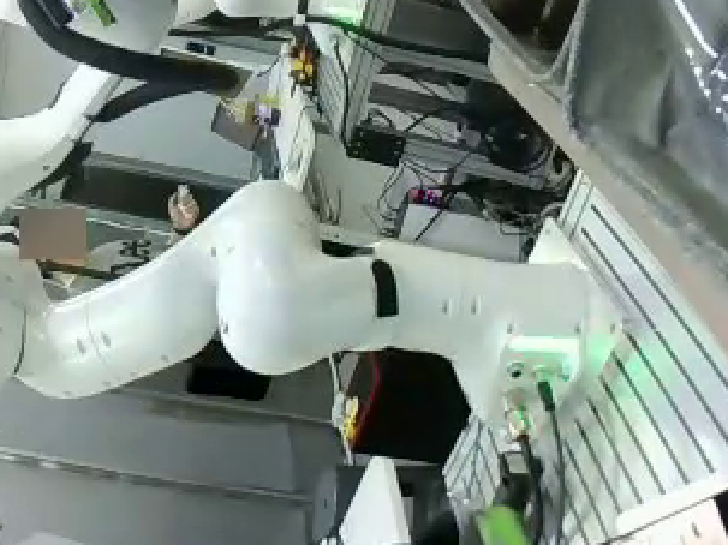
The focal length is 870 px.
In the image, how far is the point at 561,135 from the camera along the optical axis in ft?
2.521

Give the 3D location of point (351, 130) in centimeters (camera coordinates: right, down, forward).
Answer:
(-2.6, -36.9, 223.2)

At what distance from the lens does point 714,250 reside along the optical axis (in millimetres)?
419

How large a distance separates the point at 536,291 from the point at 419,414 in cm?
144.9

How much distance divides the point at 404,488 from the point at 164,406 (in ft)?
10.025

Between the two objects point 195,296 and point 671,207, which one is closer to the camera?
point 671,207

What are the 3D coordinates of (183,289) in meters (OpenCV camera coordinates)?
(-0.184, 0.017, 0.871)

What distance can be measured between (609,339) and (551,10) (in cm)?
33.3

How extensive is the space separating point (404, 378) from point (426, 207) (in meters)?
0.494

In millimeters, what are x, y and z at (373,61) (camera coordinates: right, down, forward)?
(32, -520, 2090)

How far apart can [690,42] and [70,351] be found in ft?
2.185

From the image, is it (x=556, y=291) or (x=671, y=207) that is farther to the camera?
(x=556, y=291)

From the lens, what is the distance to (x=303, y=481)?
3.915m

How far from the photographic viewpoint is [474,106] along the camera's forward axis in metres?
2.419

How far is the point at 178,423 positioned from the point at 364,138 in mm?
2158

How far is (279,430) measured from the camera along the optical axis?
4126mm

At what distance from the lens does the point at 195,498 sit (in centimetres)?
361.8

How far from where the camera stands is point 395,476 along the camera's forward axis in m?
1.126

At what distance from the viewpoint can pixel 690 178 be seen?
1.708 ft

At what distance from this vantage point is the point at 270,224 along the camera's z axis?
2.765 ft
